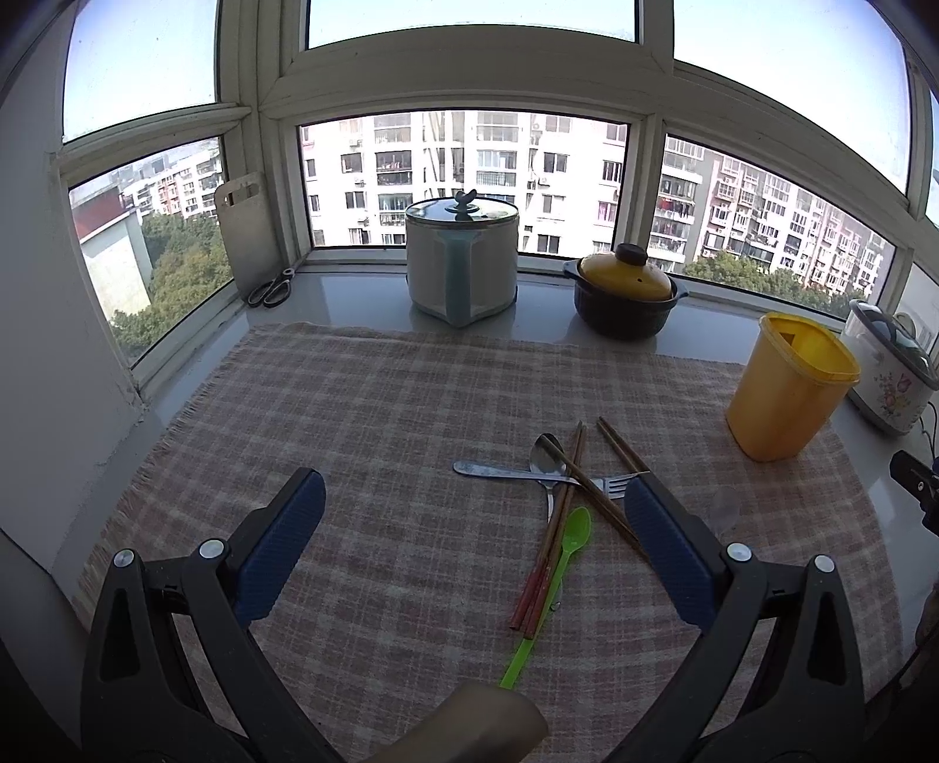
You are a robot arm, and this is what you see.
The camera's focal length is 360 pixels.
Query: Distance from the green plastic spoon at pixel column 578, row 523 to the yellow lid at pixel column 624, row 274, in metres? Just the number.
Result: 0.340
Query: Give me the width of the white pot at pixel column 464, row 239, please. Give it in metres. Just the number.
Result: 0.158
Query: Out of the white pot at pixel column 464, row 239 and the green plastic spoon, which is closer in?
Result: green plastic spoon
